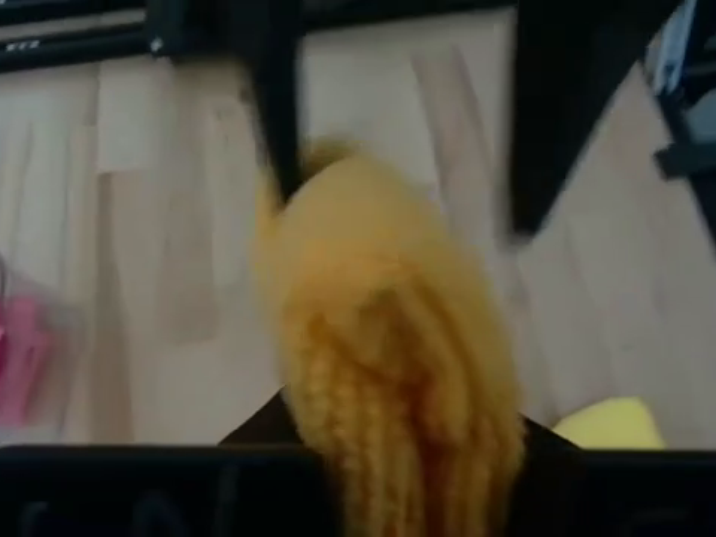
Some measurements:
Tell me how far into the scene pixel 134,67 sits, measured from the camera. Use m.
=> 0.416 m
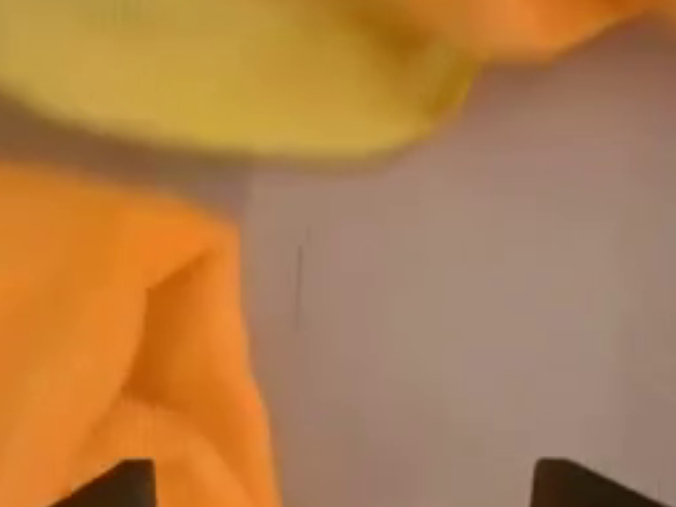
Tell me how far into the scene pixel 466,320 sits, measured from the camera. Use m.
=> 0.208 m
